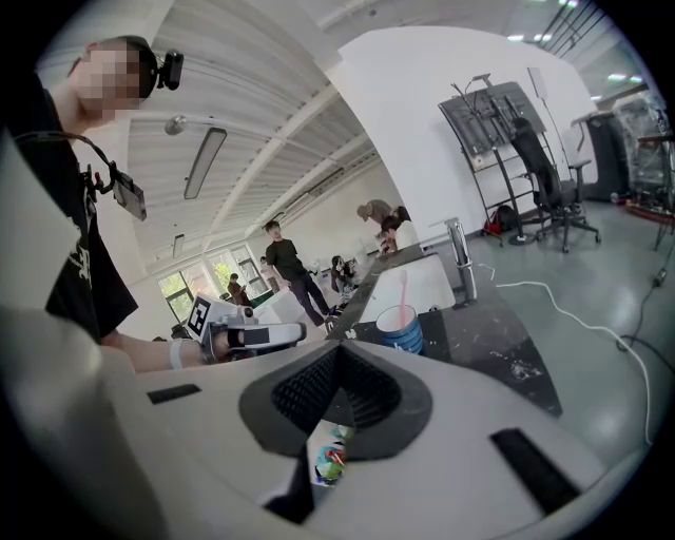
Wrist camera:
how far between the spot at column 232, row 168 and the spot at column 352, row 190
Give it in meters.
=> 3.37
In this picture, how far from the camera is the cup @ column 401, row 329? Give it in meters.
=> 0.24
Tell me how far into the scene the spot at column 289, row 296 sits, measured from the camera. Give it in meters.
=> 3.07
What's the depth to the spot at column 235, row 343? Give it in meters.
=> 0.18
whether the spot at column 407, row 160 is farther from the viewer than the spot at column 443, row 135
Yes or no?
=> No
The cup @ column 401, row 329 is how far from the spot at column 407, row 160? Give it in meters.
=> 1.50
